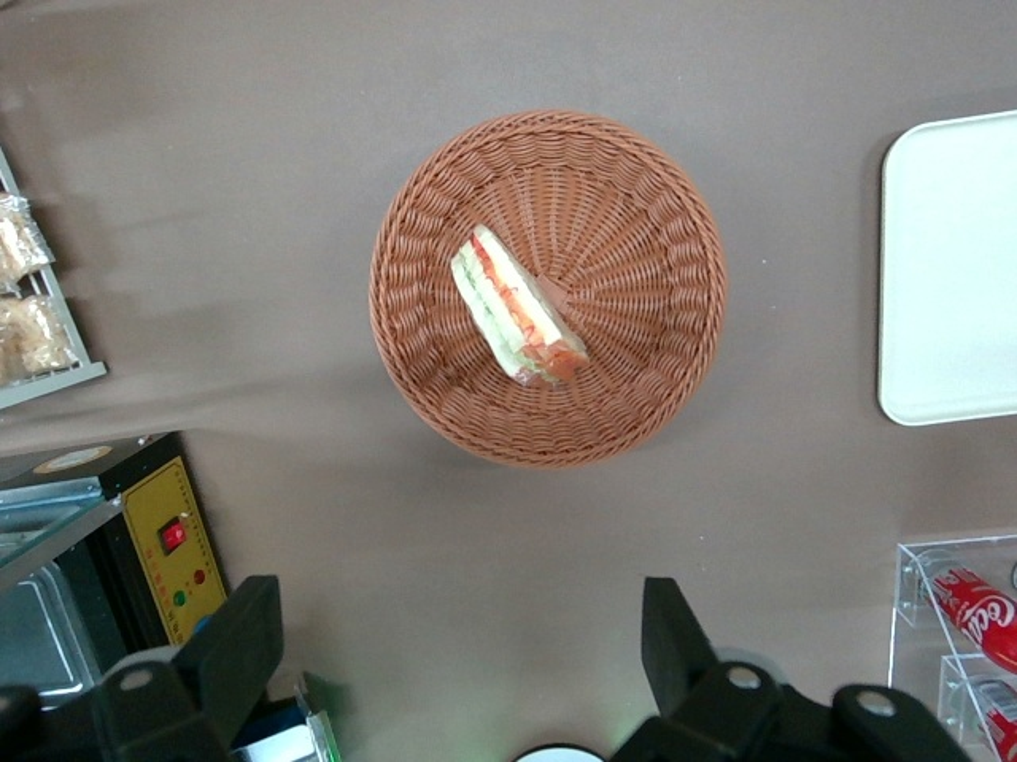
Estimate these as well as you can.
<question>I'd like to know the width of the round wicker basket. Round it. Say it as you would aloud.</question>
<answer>twenty-nine centimetres</answer>
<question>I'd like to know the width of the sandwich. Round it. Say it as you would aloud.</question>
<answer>six centimetres</answer>
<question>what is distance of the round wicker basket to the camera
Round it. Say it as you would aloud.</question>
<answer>fifty-three centimetres</answer>
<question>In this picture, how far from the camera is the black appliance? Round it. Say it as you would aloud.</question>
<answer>fifty-four centimetres</answer>
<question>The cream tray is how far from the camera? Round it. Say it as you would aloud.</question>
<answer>fifty-four centimetres</answer>
